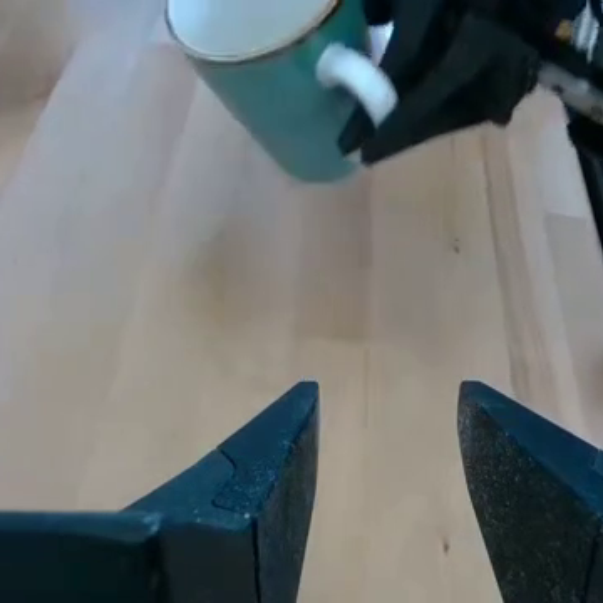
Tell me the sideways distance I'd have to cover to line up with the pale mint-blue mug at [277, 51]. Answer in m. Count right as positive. -0.037
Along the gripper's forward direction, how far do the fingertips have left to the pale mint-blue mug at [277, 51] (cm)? 16.2
